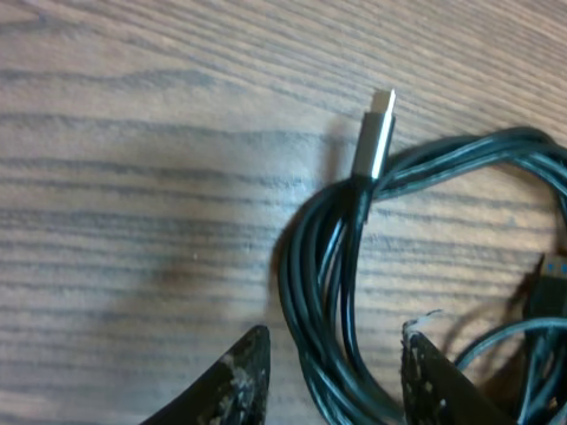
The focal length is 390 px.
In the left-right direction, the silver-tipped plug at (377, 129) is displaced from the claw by 1.2 cm to the right.
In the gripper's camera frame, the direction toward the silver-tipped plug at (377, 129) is up.
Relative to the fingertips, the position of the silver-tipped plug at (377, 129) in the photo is higher.
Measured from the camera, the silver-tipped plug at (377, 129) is 12.3 cm away.
